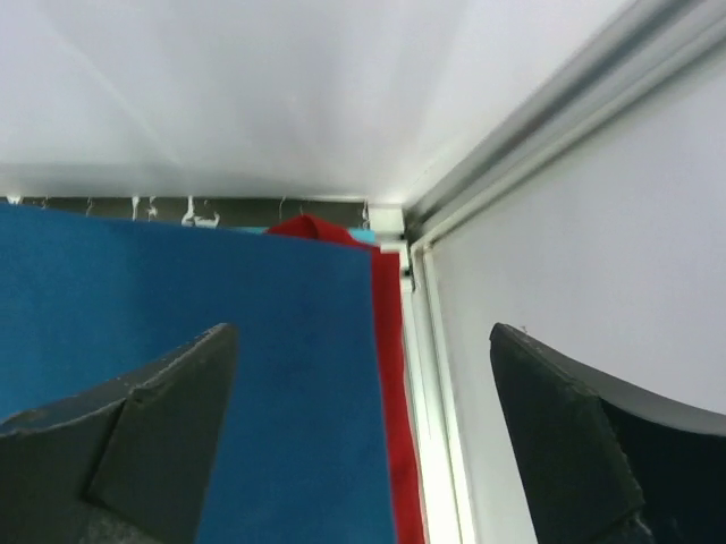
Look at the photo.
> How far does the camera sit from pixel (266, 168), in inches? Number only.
10.3
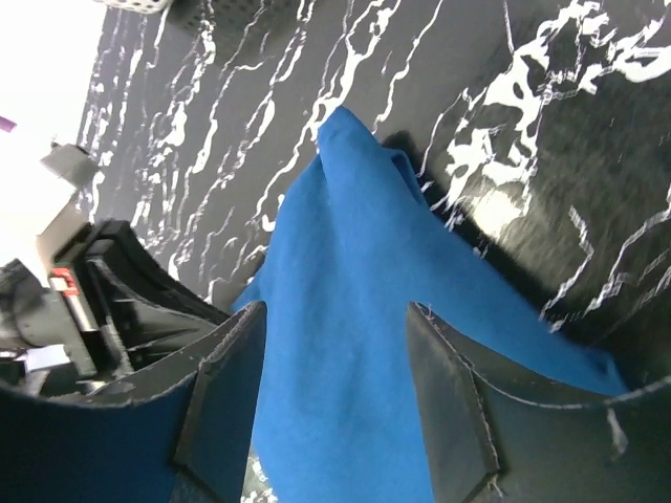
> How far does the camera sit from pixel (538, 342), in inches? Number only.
6.3
